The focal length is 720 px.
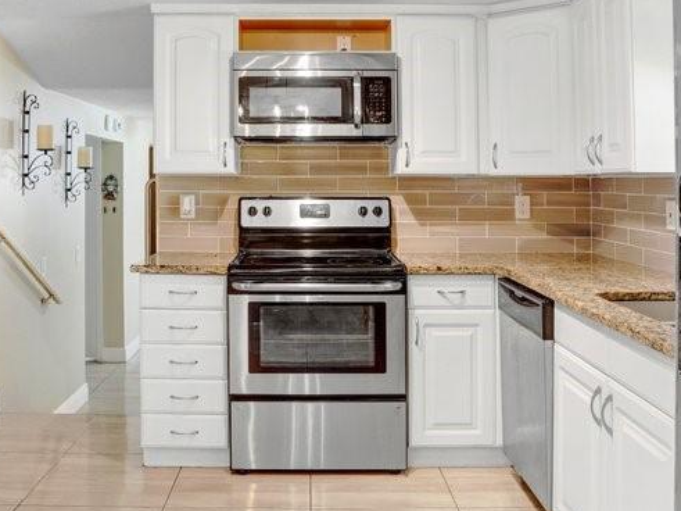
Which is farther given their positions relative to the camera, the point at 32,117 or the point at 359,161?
the point at 32,117

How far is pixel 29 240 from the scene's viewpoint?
4536 mm

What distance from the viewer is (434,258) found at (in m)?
3.63

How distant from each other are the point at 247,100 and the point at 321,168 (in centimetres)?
60

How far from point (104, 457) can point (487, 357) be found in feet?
6.02

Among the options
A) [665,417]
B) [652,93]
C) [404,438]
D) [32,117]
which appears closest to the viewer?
[665,417]

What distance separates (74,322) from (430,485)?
3174mm

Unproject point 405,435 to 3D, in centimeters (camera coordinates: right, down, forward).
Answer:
(28, 78, 330)

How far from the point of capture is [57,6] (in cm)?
350

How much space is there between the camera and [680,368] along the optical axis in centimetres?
121

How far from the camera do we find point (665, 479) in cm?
182

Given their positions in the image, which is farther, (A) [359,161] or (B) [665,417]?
(A) [359,161]

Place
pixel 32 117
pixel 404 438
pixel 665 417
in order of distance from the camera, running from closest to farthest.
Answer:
pixel 665 417 < pixel 404 438 < pixel 32 117

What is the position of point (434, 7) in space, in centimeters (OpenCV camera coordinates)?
(46, -122, 346)

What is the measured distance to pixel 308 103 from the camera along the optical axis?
3.36 m

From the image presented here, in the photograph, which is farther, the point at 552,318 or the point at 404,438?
the point at 404,438

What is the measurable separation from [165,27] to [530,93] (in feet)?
5.91

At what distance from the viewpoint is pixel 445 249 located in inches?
152

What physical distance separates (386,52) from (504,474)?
201 cm

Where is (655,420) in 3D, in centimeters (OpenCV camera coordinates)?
(78, 40, 187)

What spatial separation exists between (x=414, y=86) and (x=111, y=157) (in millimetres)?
3926

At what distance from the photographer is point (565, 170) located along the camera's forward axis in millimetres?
3409

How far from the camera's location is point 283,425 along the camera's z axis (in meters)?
3.28
